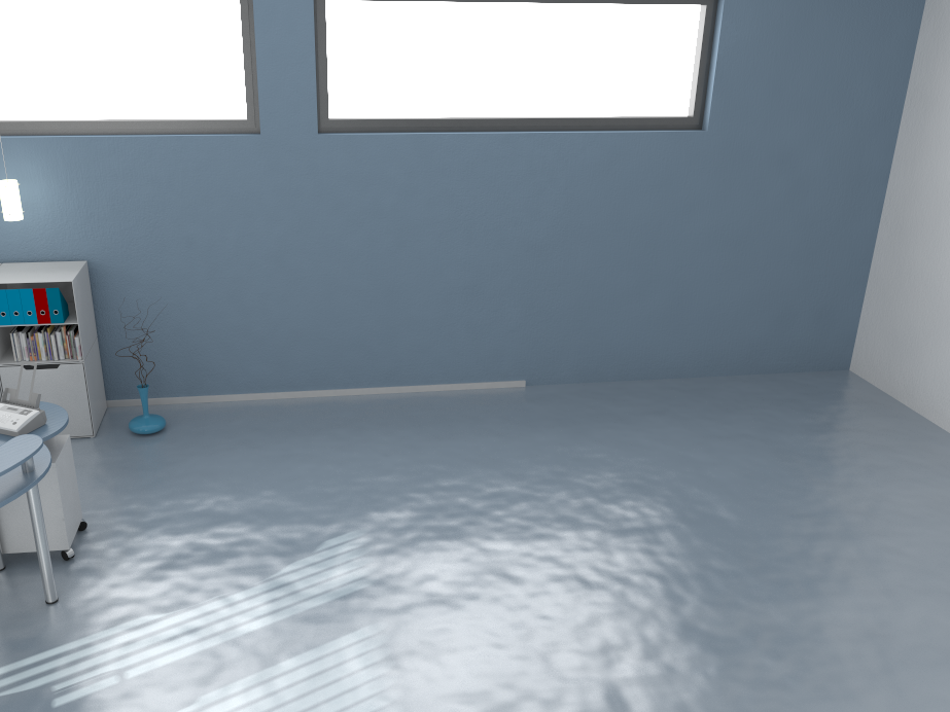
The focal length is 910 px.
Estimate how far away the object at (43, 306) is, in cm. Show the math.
Edges: (39, 288), (44, 324)
Physical size ≈ 24.6 cm
Size in the image = √((44 - 39)² + (324 - 288)²) = 36 px
Distance = focal length · physical size / size in the image = 910 · 24.6 / 36 = 621.8 cm
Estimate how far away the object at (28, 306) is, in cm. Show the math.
Edges: (25, 288), (31, 324)
Physical size ≈ 24.7 cm
Size in the image = √((31 - 25)² + (324 - 288)²) = 36 px
Distance = focal length · physical size / size in the image = 910 · 24.7 / 36 = 624.4 cm
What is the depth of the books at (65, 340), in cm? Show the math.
Edges: (65, 325), (67, 359)
Physical size ≈ 23.6 cm
Size in the image = √((67 - 65)² + (359 - 325)²) = 34 px
Distance = focal length · physical size / size in the image = 910 · 23.6 / 34 = 631.6 cm
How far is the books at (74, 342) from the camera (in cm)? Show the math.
Edges: (72, 325), (75, 359)
Physical size ≈ 23.9 cm
Size in the image = √((75 - 72)² + (359 - 325)²) = 34 px
Distance = focal length · physical size / size in the image = 910 · 23.9 / 34 = 639.7 cm
